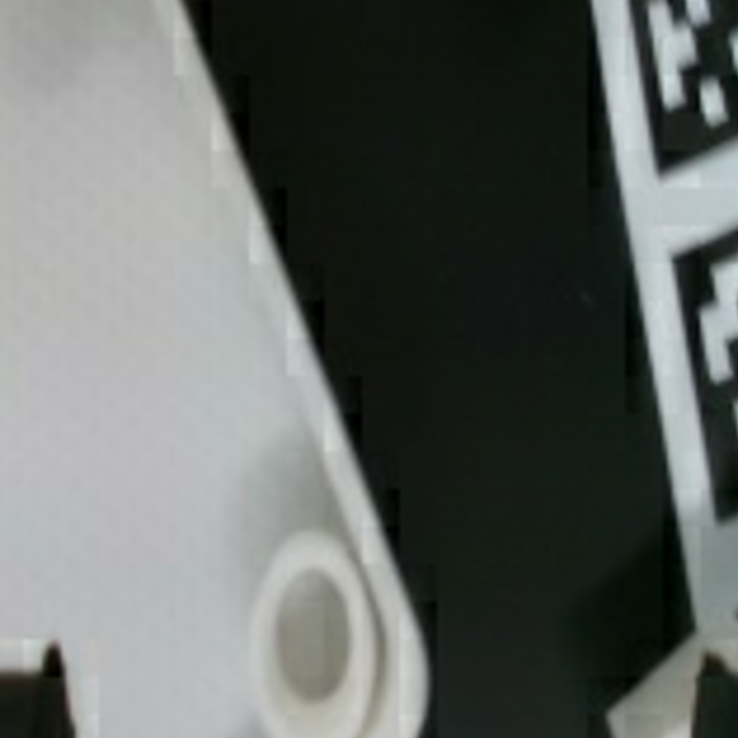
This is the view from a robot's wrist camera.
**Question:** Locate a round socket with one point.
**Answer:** [303, 622]

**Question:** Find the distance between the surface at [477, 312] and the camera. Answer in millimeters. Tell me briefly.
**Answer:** Maybe 236 mm.

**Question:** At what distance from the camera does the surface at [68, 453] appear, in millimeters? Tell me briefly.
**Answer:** 223 mm from the camera.

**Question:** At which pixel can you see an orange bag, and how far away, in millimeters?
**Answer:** This photo doesn't show any orange bag.

